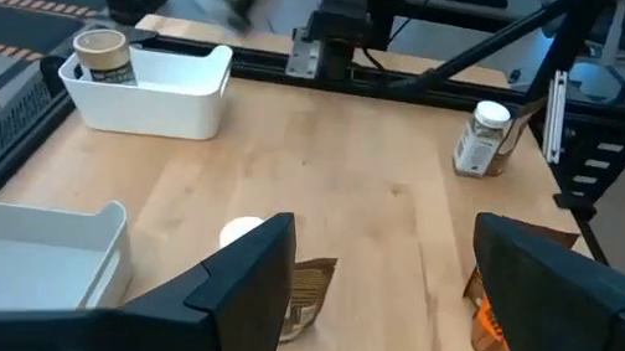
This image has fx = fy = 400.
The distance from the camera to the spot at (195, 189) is 20.1 in.
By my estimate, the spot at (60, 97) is 22.8 in from the camera.
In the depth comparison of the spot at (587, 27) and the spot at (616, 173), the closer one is the spot at (587, 27).
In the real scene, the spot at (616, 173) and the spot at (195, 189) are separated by 30.8 in, point to point.
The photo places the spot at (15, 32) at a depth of 90.3 in.
